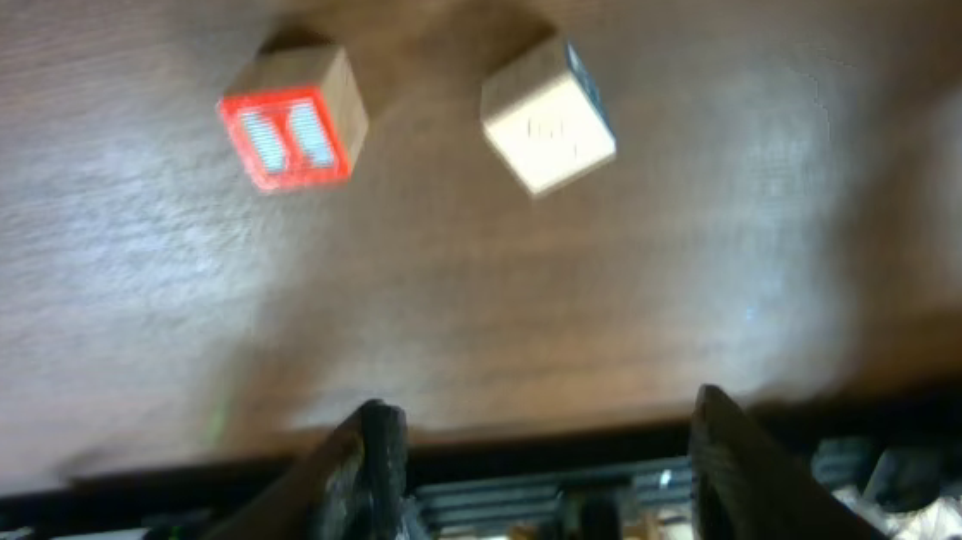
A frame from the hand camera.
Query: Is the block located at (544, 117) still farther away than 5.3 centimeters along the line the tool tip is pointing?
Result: yes
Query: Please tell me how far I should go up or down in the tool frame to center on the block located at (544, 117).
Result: 3.2 centimeters up
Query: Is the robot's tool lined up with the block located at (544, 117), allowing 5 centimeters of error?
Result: yes
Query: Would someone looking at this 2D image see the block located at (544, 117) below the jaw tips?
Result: no
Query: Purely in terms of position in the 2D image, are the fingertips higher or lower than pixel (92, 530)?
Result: higher
